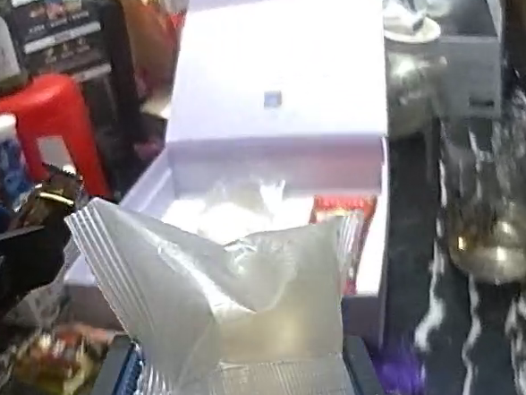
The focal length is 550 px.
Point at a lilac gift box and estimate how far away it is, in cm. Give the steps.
Location: (282, 43)
Edge pixels: (168, 123), (385, 132)
Size in the image = √((385 − 168)² + (132 − 123)²) = 217 px
True size ≈ 22.1 cm
Depth = focal length × true size ÷ size in the image = 550 × 22.1 ÷ 217 = 56.0 cm
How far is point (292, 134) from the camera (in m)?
0.522
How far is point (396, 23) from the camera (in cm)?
54.8
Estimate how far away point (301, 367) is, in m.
0.100
